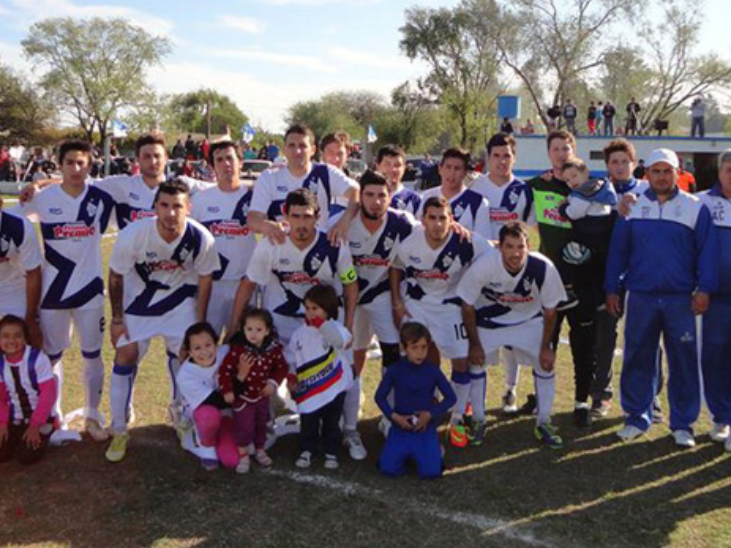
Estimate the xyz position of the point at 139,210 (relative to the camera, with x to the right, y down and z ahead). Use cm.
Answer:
(-175, -49, 552)

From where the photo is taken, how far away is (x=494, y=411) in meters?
5.94

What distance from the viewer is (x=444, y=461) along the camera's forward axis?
4.91 meters

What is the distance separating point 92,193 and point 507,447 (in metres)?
3.53

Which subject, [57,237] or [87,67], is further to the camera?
[87,67]

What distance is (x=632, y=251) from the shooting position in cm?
531

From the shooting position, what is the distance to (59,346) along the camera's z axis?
516cm

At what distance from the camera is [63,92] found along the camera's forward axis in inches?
2089

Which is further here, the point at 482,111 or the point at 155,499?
the point at 482,111

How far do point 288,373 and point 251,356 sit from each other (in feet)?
0.98

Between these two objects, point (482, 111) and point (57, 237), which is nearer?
point (57, 237)

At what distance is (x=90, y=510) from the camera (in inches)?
160

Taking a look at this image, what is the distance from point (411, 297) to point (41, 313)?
2.67 metres

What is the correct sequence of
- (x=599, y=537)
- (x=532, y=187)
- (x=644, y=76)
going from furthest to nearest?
1. (x=644, y=76)
2. (x=532, y=187)
3. (x=599, y=537)

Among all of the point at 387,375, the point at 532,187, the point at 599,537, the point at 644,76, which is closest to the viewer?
the point at 599,537

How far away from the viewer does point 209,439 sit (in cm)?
468

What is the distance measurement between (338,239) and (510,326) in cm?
142

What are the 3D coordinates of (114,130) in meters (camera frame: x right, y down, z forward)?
(-12.53, -7.17, 35.32)

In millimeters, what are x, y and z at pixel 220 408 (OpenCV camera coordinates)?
(-944, 868, 4690)

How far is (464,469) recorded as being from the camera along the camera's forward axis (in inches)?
189

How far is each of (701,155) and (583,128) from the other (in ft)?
85.2

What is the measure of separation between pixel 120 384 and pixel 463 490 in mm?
2401

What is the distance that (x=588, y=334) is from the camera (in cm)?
567
